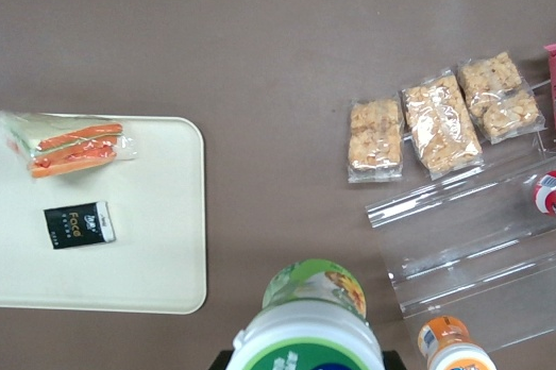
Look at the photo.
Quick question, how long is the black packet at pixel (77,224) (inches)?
Approximately 3.0 inches
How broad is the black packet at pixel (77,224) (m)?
Approximately 0.051 meters
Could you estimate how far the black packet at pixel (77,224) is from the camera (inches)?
Approximately 20.8 inches
